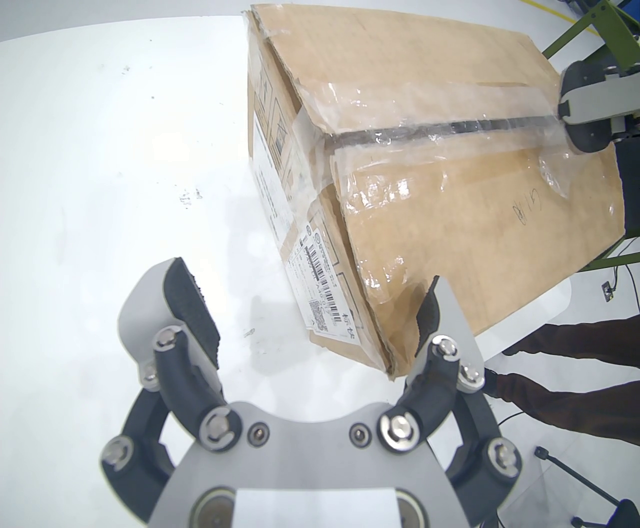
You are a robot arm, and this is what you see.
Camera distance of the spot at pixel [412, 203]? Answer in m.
0.134 metres

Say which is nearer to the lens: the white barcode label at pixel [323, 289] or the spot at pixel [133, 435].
the spot at pixel [133, 435]

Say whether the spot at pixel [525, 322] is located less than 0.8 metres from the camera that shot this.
yes

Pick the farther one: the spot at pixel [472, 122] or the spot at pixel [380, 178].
the spot at pixel [472, 122]

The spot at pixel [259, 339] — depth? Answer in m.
0.261 metres

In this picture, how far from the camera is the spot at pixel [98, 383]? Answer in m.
0.214 metres

